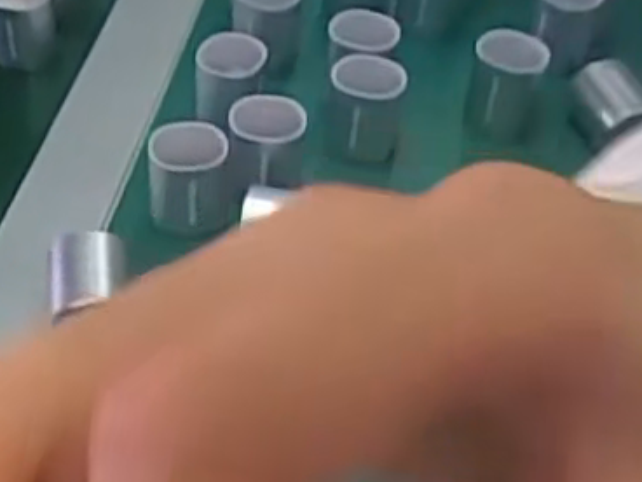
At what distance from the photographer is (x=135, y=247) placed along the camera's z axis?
44.5 cm

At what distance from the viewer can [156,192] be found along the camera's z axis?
43.1 centimetres

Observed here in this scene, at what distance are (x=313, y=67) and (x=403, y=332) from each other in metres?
0.44

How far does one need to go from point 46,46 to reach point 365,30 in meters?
0.16

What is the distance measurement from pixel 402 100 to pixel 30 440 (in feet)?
1.22

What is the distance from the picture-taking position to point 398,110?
46.9 centimetres

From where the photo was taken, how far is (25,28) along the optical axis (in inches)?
20.46

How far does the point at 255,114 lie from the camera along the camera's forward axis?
1.456ft

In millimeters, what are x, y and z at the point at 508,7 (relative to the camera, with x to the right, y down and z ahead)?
(90, -112, 554)

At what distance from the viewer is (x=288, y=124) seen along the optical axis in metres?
0.44

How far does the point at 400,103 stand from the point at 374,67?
0.02 meters

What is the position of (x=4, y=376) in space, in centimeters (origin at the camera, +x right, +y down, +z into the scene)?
(-3.2, 1.4, 11.1)

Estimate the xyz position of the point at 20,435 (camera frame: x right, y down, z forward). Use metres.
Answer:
(-0.030, 0.019, 0.108)

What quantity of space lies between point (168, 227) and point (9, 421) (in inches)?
13.13

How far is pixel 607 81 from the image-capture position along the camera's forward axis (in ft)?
1.65

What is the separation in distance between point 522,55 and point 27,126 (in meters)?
0.24

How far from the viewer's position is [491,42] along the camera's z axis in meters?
0.49

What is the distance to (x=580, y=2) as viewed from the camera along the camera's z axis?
1.721 feet
